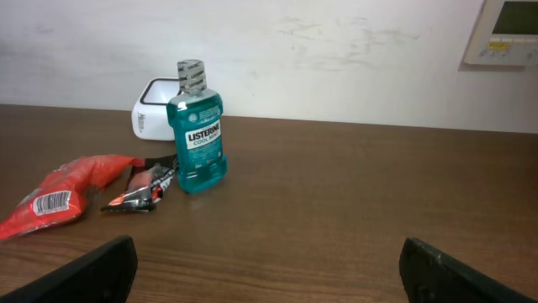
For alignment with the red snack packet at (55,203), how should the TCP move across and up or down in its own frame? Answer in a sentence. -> To center the red snack packet at (55,203) on the tool axis, the gripper moves 230 millimetres to the left and 102 millimetres down.
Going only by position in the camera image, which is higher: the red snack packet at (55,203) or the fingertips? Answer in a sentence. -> In the camera image, the red snack packet at (55,203) appears higher than the fingertips.
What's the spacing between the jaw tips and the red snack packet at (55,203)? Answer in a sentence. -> The Euclidean distance from the gripper fingertips to the red snack packet at (55,203) is 303 millimetres.
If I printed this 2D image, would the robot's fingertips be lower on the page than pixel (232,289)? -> No.
